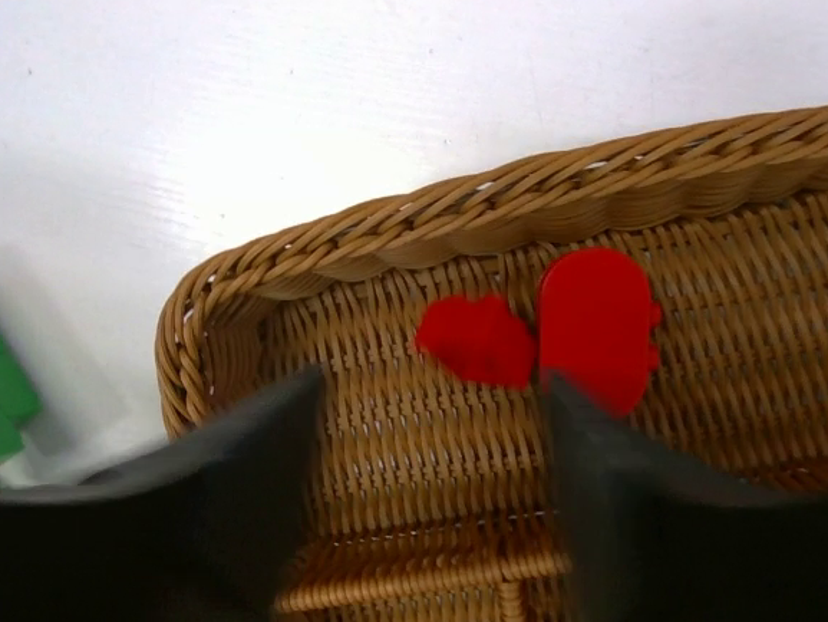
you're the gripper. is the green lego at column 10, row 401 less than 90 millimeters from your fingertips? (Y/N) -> N
